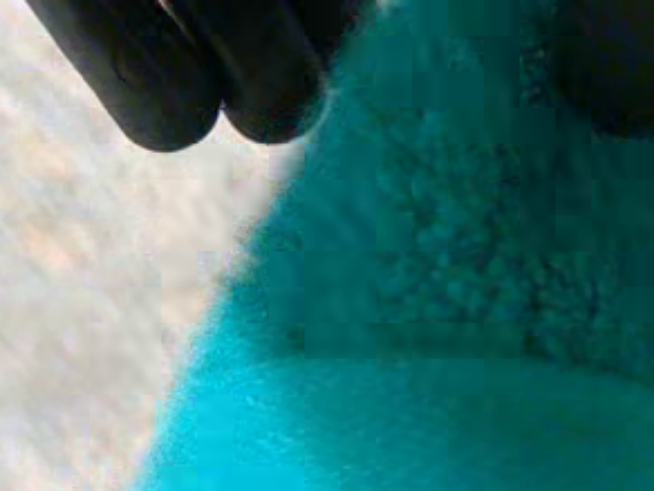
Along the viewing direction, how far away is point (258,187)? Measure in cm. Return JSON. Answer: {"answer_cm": 57.3}
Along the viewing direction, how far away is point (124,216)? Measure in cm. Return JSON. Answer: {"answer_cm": 55.8}
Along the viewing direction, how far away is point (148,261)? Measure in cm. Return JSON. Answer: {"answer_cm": 57.0}
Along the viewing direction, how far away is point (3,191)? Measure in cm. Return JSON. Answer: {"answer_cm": 53.7}
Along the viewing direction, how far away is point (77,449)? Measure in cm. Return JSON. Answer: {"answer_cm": 59.3}
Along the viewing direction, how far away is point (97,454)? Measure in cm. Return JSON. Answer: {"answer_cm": 59.7}
